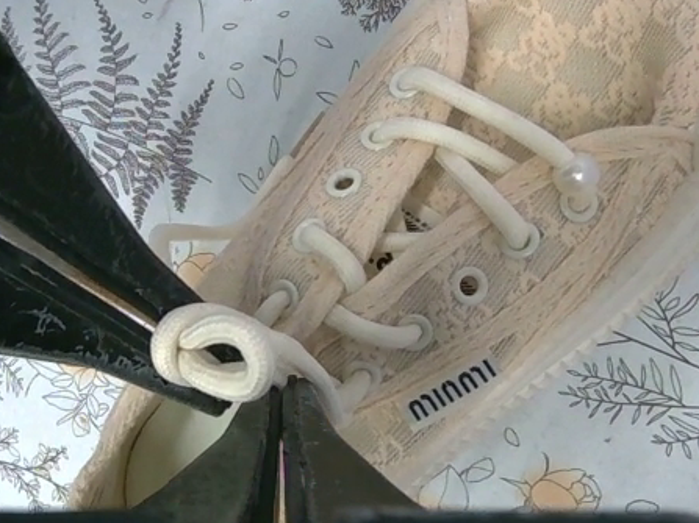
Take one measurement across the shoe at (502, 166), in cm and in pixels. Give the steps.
True span ≈ 9.3 cm
Edges: (384, 42), (636, 307)
Span in pixels = √((636 - 384)² + (307 - 42)²) = 366 px
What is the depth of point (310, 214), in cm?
16.0
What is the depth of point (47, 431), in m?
0.274
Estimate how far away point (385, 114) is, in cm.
16.6
